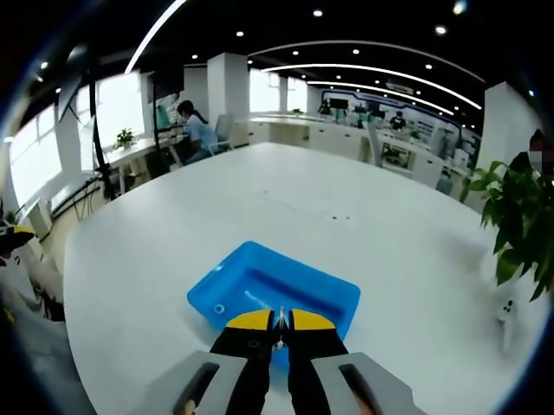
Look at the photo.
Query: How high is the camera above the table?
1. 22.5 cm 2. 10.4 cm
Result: 1
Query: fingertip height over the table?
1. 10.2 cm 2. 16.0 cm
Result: 1
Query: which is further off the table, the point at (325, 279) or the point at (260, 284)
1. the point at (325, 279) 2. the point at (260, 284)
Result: 1
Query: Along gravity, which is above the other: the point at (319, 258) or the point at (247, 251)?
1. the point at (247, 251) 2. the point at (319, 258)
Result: 1
